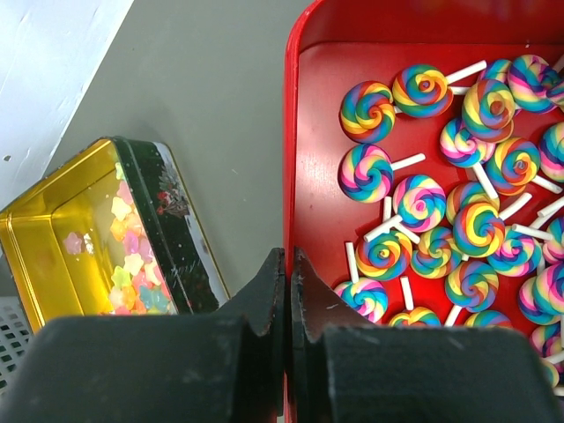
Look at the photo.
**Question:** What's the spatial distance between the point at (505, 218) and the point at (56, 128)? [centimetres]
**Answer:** They're about 38cm apart.

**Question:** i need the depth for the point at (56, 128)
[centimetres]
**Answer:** Looks like 33cm.

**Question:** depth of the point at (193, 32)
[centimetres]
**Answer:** Close to 27cm.

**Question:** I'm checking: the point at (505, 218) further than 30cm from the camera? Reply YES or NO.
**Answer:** NO

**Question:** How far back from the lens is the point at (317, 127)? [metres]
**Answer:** The point at (317, 127) sits about 0.18m away.

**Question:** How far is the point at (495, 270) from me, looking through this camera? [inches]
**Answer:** About 7in.

